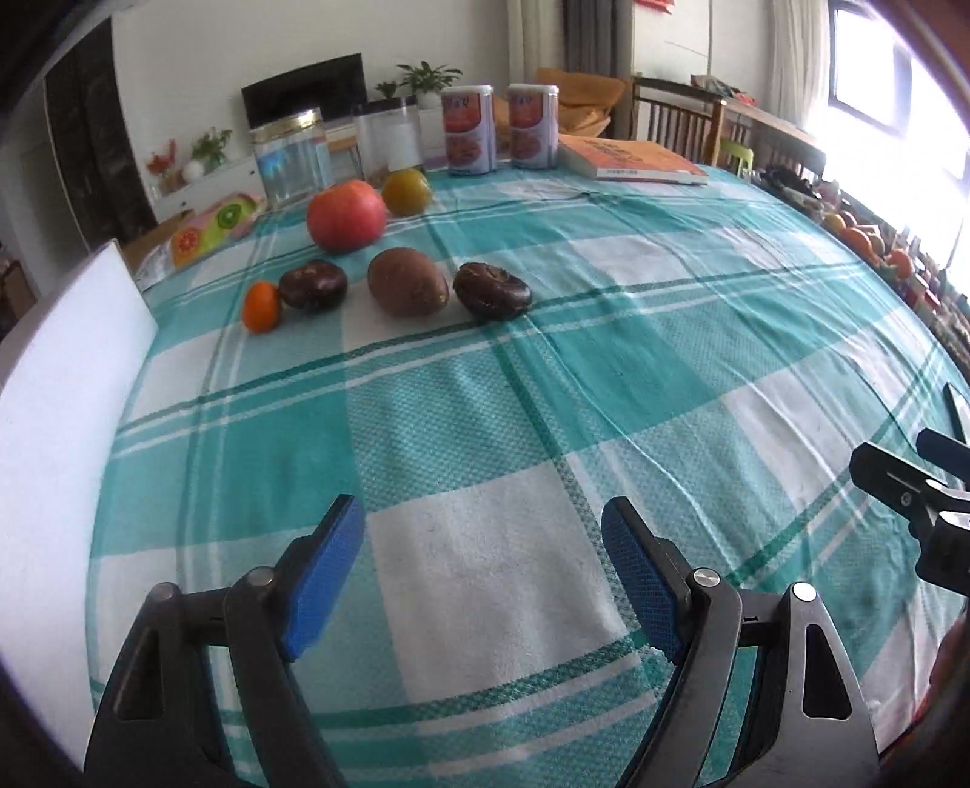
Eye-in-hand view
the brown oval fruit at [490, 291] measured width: 4.2 centimetres
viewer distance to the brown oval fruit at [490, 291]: 19.2 centimetres
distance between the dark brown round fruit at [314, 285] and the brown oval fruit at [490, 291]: 11.1 centimetres
